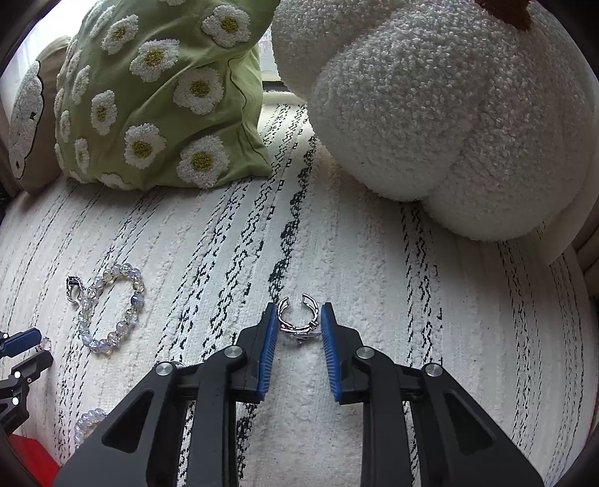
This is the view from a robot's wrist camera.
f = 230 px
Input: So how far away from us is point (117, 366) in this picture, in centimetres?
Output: around 10.6 centimeters
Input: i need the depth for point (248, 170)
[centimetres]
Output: around 19.6 centimeters
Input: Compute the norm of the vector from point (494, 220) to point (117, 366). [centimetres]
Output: around 27.9 centimeters
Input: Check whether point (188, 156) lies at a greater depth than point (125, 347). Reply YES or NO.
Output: YES
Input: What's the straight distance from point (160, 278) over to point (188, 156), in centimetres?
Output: around 10.6 centimeters
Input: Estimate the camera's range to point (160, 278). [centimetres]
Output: around 14.5 centimeters
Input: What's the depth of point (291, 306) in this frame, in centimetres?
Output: around 13.5 centimeters
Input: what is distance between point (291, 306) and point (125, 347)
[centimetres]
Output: around 12.1 centimeters
